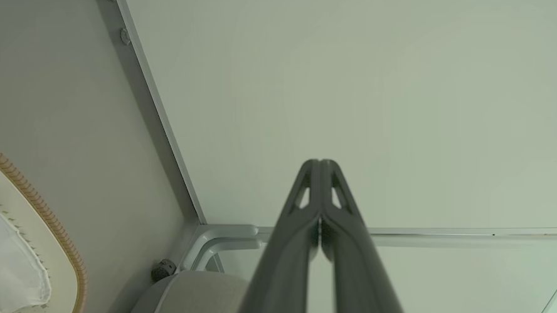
(1) Tell me how far into the scene the spot at pixel [13, 71] sits, measured from the camera. Roughly is fine. Answer in a sentence.
Solution: The range from the camera to the spot at pixel [13, 71] is 50 centimetres.
(2) Which sits in front relative to the camera, the spot at pixel [187, 164] or the spot at pixel [92, 115]? Answer in a sentence.
Solution: Of the spot at pixel [92, 115] and the spot at pixel [187, 164], the one nearer the lens is the spot at pixel [92, 115].
(3) Find the distance between the spot at pixel [250, 206] and the camera. Roughly is fine. Answer in a sentence.
Solution: Looking through the camera, the spot at pixel [250, 206] is about 89 centimetres away.
(4) depth of the spot at pixel [484, 278]
Roughly is fine. Answer in a sentence.
Solution: The range from the camera to the spot at pixel [484, 278] is 91 centimetres.
(5) Tell me if the spot at pixel [17, 185] is nearer to the camera than 20 centimetres.
Solution: No
(6) what depth is the spot at pixel [308, 134] at
Roughly is fine. Answer in a sentence.
Solution: The spot at pixel [308, 134] appears at a camera distance of 73 centimetres.
